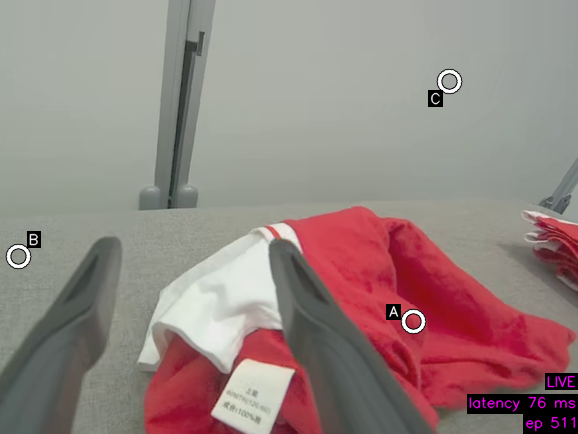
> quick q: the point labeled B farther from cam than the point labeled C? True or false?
False.
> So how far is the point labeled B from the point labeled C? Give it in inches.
It's about 31.6in.
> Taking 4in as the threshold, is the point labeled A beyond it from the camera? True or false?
True.
